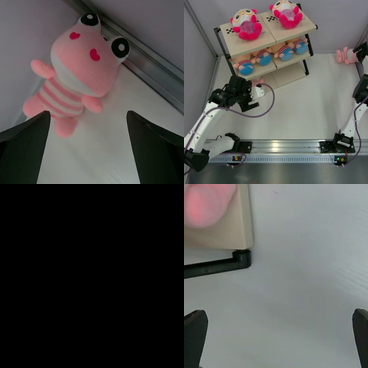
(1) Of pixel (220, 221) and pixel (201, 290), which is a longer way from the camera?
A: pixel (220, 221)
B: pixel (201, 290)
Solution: B
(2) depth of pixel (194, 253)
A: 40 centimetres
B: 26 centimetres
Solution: A
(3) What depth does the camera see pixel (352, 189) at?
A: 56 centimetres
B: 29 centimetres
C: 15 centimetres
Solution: B
